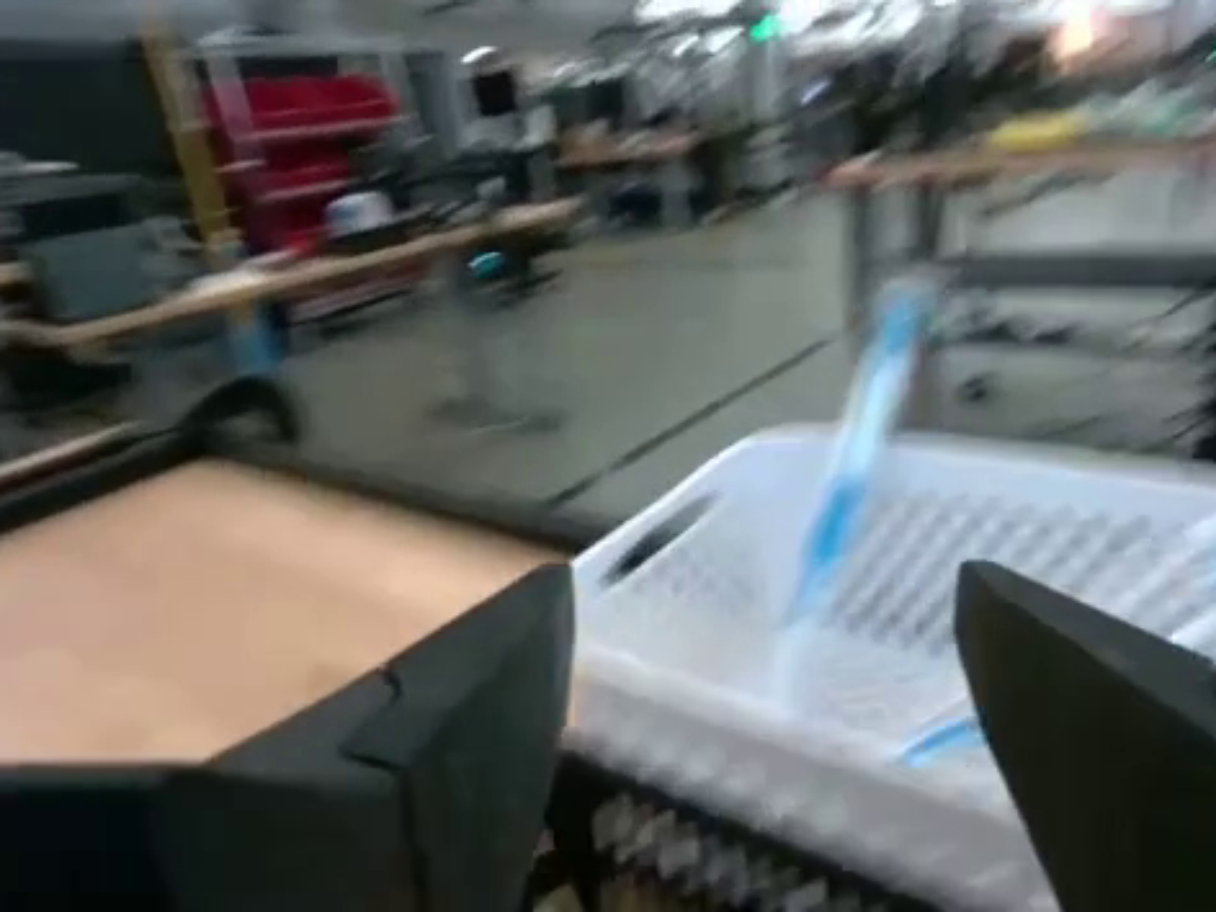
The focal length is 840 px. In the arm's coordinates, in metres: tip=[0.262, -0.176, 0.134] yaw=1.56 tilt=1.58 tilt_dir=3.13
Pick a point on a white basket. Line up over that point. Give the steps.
White basket: at (771, 748)
Going straight down, the gripper lands: below the image
Error right in the image ≈ -0.002 m
Error up in the image ≈ 0.045 m
Image right, in the arm's axes = (cos(yaw), sin(yaw)) = (cos(1.56), sin(1.56)) = (0.011, 1.000)
Image up, in the arm's axes = (-sin(yaw), cos(yaw)) = (-1.000, 0.011)
Move = error right * image right + error up * image up = -0.002 * (0.011, 1.000) + 0.045 * (-1.000, 0.011) = (-0.045, -0.002) m
New position = tip + move = (0.262, -0.176) + (-0.045, -0.002) = (0.217, -0.178) m
Length of the move = sqrt((-0.045)^2 + (-0.002)^2) = 0.045 m
Lined up before the move (within 0.02 m)? 0.045 >= 0.02, so no
